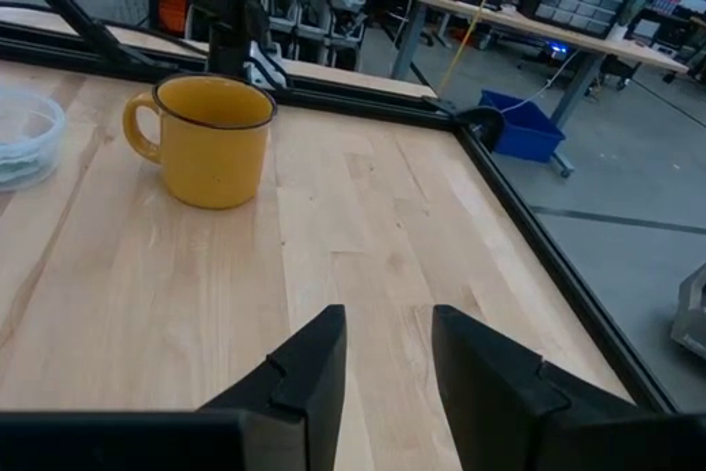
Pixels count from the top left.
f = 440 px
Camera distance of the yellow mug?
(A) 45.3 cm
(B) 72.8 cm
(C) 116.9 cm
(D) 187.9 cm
A
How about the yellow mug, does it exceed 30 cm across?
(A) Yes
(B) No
B
